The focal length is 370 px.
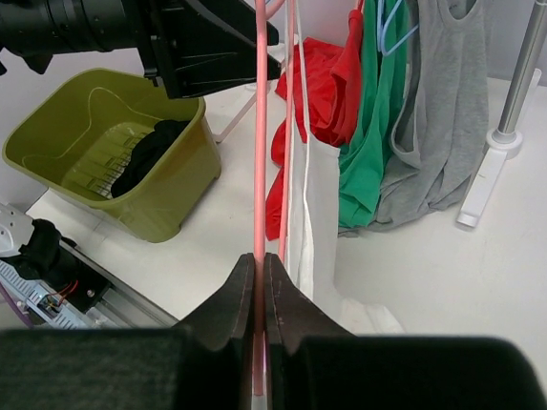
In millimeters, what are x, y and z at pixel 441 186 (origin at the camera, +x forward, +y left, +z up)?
(601, -268, 29)

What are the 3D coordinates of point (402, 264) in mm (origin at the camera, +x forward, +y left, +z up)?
(578, -199, -93)

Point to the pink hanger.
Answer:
(262, 126)

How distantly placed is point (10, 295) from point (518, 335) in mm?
861

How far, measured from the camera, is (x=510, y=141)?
2.059ft

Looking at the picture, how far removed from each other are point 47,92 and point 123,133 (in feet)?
0.627

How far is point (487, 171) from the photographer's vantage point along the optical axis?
0.616 meters

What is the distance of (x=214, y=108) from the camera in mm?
889

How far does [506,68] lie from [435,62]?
0.362 m

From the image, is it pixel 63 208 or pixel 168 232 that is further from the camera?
pixel 63 208

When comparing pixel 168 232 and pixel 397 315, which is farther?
pixel 168 232

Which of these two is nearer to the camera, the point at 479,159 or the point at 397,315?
the point at 397,315

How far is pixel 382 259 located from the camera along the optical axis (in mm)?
588

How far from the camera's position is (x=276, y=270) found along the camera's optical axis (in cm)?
11.8

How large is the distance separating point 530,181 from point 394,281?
0.283 meters

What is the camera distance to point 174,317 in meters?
0.604

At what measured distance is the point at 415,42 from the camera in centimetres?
44.4

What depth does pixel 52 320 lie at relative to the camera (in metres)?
0.645
